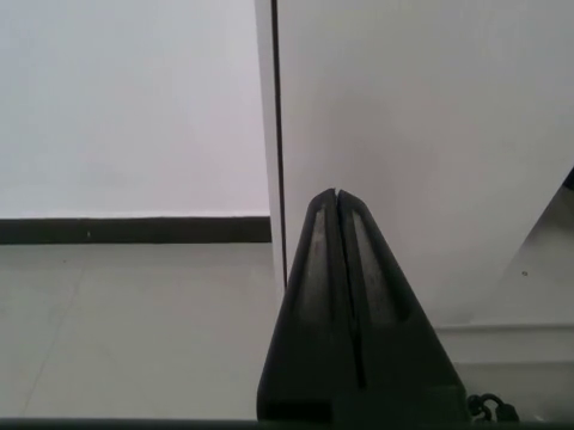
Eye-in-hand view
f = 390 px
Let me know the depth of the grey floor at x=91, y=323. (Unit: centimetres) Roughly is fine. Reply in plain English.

Looking through the camera, the grey floor at x=91, y=323 is about 74 centimetres away.

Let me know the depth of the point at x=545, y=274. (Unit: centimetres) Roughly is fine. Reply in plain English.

Looking through the camera, the point at x=545, y=274 is about 61 centimetres away.

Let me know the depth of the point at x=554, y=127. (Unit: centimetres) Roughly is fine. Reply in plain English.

Looking through the camera, the point at x=554, y=127 is about 29 centimetres away.

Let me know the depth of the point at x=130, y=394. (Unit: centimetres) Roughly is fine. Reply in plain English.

Looking through the camera, the point at x=130, y=394 is about 65 centimetres away.

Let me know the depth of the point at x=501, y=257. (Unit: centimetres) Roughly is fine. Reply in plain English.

Looking through the camera, the point at x=501, y=257 is about 42 centimetres away.

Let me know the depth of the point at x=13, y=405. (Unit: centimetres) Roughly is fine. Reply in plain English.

Looking through the camera, the point at x=13, y=405 is about 65 centimetres away.

